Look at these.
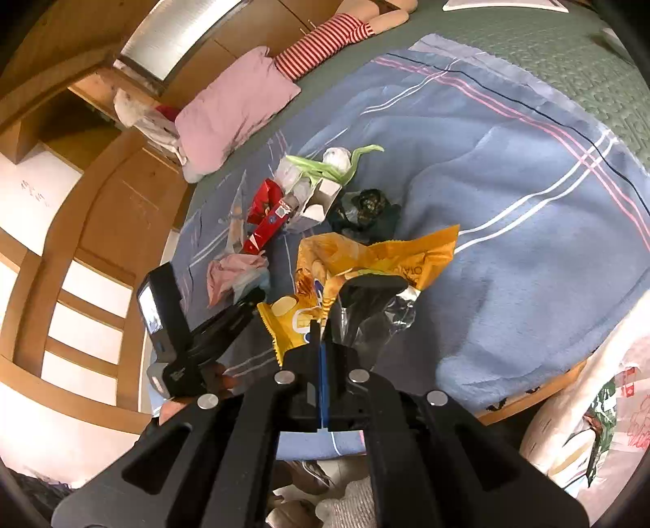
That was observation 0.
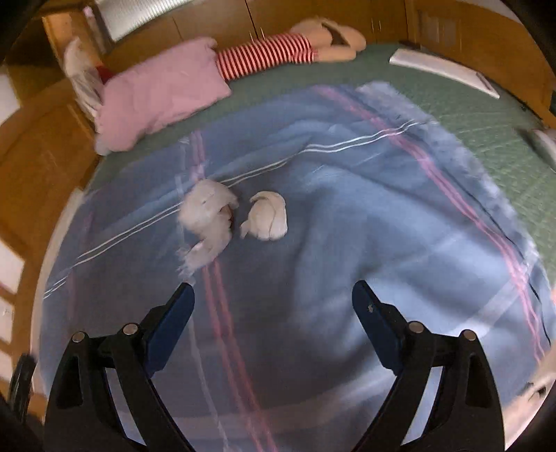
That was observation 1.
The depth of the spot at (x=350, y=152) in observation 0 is 0.354 meters.
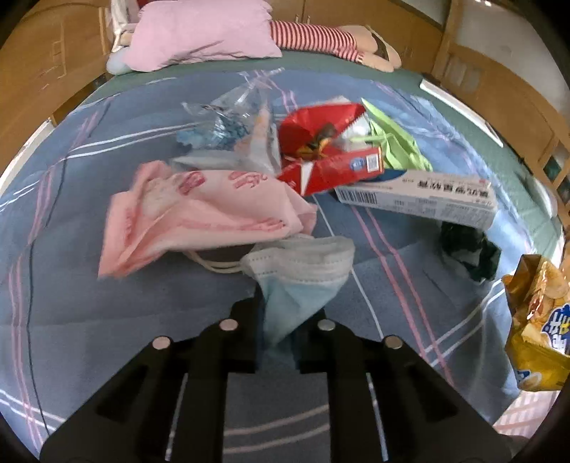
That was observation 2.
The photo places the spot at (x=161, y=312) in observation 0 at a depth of 0.186 meters.
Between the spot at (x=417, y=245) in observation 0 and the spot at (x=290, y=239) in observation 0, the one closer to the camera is the spot at (x=417, y=245) in observation 0.
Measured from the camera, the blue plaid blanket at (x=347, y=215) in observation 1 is 0.231 meters away.
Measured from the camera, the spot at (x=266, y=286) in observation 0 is 0.324 meters away.
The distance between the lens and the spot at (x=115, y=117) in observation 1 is 0.529 meters.
